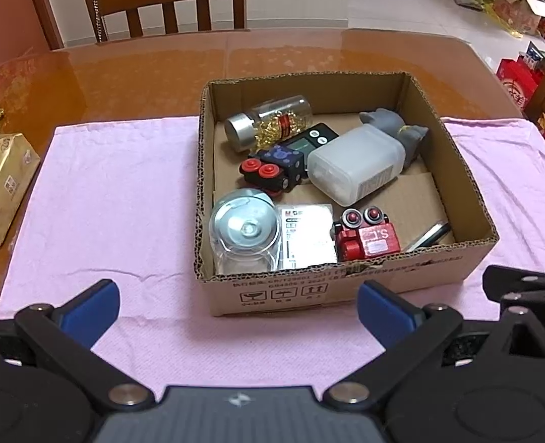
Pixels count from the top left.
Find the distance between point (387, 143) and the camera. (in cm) 35.9
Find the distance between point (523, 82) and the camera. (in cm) 132.7
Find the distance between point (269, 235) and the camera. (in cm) 33.6
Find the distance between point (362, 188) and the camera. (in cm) 34.2
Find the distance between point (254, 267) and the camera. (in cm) 32.3
